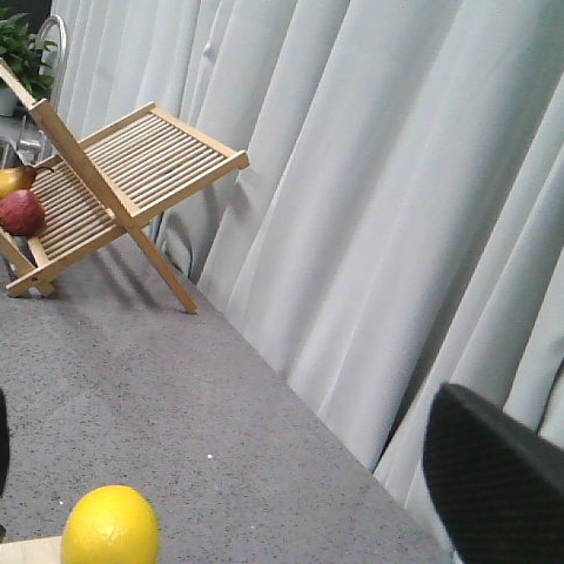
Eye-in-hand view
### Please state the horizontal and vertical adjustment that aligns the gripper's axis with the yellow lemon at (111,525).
left 7 cm, then down 21 cm

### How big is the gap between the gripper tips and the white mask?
I can't answer that: there isn't a white mask in the photo.

